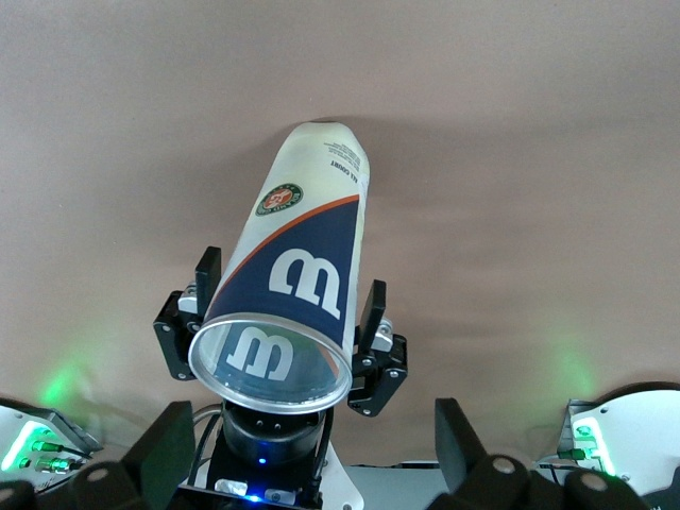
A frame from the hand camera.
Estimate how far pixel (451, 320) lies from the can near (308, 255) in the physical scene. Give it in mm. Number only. 306
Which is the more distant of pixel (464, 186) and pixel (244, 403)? pixel (464, 186)
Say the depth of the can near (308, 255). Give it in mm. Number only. 196
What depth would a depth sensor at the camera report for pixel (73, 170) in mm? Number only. 379
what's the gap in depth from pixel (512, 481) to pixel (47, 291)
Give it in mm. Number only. 408
